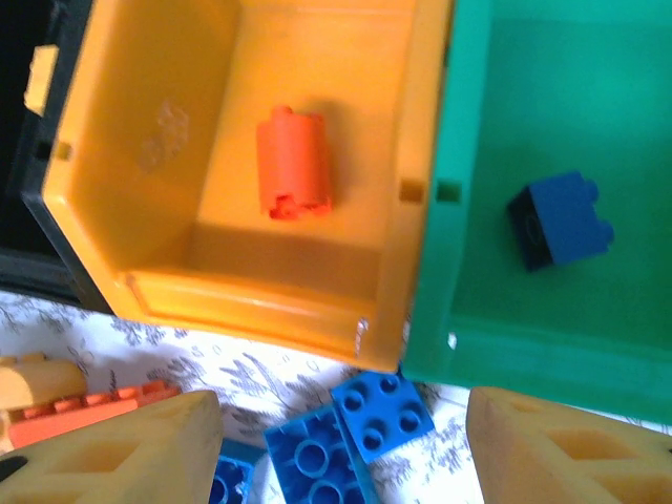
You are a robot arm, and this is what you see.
Question: If this photo were flipped top-to-bottom, which side of the blue lego at x=559, y=230 would the small blue brick at x=383, y=410 be on: right or left?
Answer: left

Question: For the slowest grab of the blue lego at x=559, y=230, should the gripper parked at the left or right edge of the picture be used?
Answer: left

Question: When handing tools across in bottom-to-top image order, which of the small blue brick at x=383, y=410 or the blue lego at x=559, y=230 passes over first?
Answer: the small blue brick

